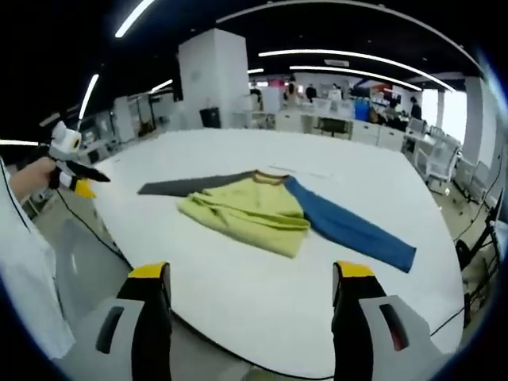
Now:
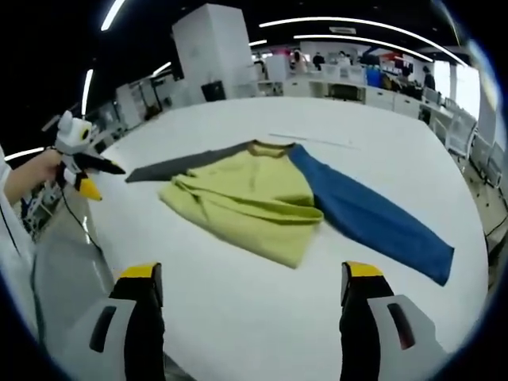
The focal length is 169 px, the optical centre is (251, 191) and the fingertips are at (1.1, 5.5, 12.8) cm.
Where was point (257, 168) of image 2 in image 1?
[260, 192]
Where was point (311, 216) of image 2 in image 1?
[301, 225]
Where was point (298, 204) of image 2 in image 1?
[292, 216]
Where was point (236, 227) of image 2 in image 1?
[247, 231]
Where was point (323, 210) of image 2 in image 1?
[310, 221]
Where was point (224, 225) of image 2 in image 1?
[240, 229]
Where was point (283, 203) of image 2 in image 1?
[281, 216]
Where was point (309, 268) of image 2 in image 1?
[303, 259]
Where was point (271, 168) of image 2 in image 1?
[270, 192]
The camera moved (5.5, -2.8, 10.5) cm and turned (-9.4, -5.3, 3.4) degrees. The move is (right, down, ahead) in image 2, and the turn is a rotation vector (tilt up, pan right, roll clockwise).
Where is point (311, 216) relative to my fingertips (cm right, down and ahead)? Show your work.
Match in image 1: (301, 225)
Lens distortion: small
With the camera's turn undone = (301, 225) rotated by (9.4, 5.3, -3.4) degrees = (319, 194)
Parallax in y = 194 - 216 = -22 px
Pixels from centre = 194 - 191 = 3 px
Depth = (focal length · move down - pixels from centre · move ahead) / parallax = (169 · (-2.8) - 3 · 10.5) / (-22) = (-473.2 - 31.5) / (-22) = -504.7 / (-22) = 22.9 cm
Right of the camera ≈ 8.6 cm
Down from the camera ≈ 3.7 cm
Offset = (right, down, depth) - fingertips = (8.6, 3.7, 22.9) - (1.1, 5.5, 12.8) = (7.5, -1.8, 10.1) cm
Between the fingers? no
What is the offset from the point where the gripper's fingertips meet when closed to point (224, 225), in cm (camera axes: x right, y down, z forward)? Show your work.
Match in image 1: (240, 229)
Lens distortion: small
With the camera's turn undone = (240, 229) rotated by (9.4, 5.3, -3.4) degrees = (257, 201)
Parallax in x = 257 - 224 = 33 px
Pixels from centre = 257 - 251 = 6 px
Depth = (focal length · move right - pixels from centre · move ahead) / parallax = (169 · 5.5 - 6 · 10.5) / 33 = (929.5 - 63) / 33 = 866.5 / 33 = 26.3 cm
Right of the camera = (x - centre x) · depth / focal length = (224 - 251) · 26.3 / 169 = -4.2 cm
Down from the camera = (y - centre y) · depth / focal length = (225 - 191) · 26.3 / 169 = 5.3 cm
Offset = (right, down, depth) - fingertips = (-4.2, 5.3, 26.3) - (1.1, 5.5, 12.8) = (-5.3, -0.2, 13.5) cm
Between the fingers? no
